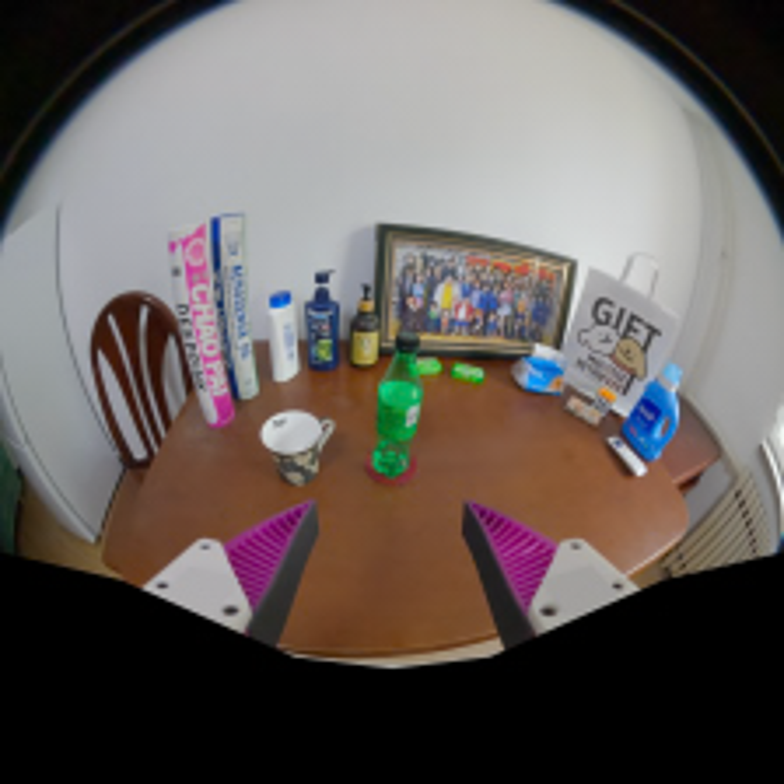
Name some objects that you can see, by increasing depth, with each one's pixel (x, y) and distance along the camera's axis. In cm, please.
pink and white box: [187, 246], 34.5 cm
green plastic bottle: [400, 393], 39.8 cm
patterned white mug: [295, 439], 48.5 cm
red round coaster: [407, 474], 51.7 cm
white gift bag: [617, 337], 65.8 cm
dark blue pump bottle: [320, 313], 66.1 cm
white bottle: [285, 355], 67.0 cm
blue tissue pack: [540, 372], 74.0 cm
framed group photo: [463, 295], 79.5 cm

